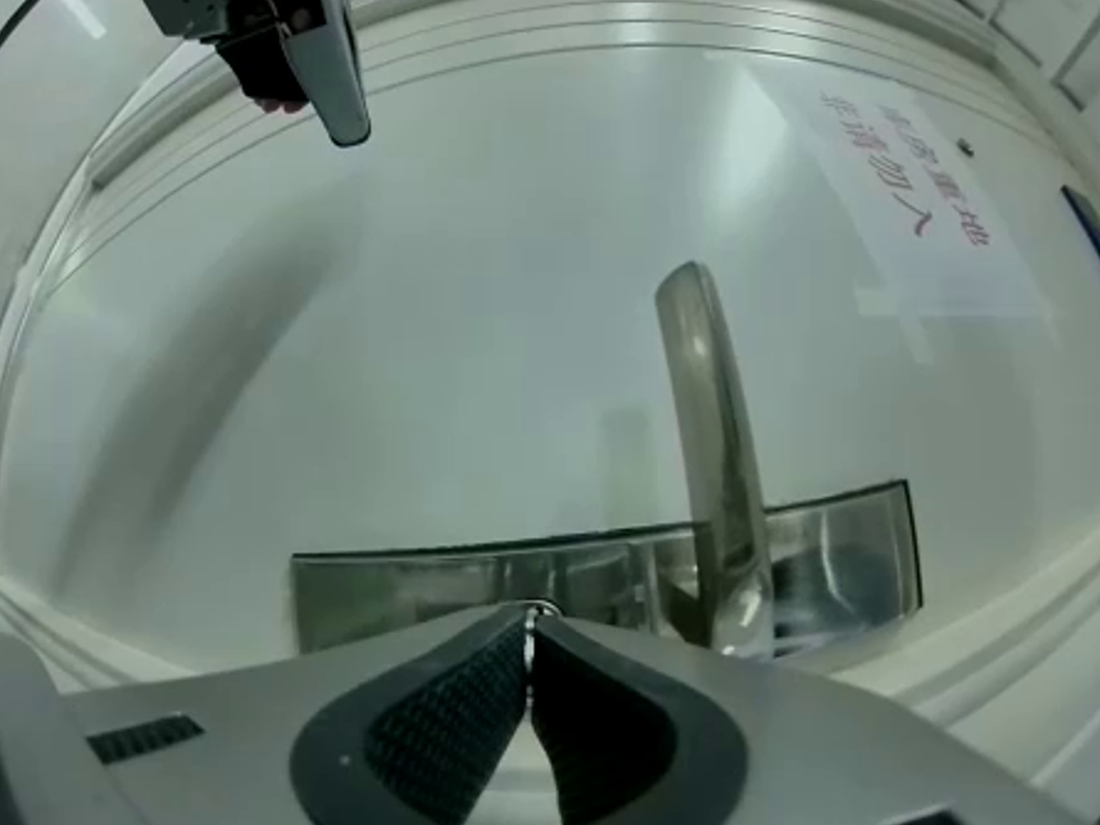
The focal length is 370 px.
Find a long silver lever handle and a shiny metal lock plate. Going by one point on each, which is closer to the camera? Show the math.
Long silver lever handle: pixel (705, 445), depth ~ 10.7 cm
Shiny metal lock plate: pixel (495, 576), depth ~ 15.9 cm
Comparison: 10.7 < 15.9
Closer to the camera: long silver lever handle
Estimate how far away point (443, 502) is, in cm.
17.7
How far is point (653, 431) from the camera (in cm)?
17.6
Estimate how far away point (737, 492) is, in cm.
9.7
